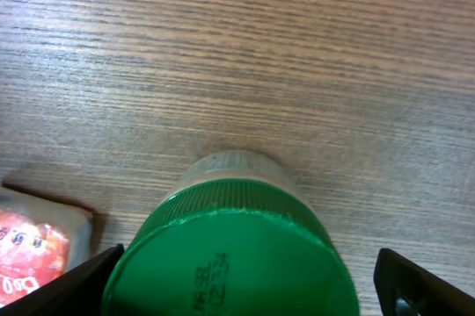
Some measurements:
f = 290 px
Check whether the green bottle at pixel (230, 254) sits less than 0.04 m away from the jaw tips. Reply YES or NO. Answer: YES
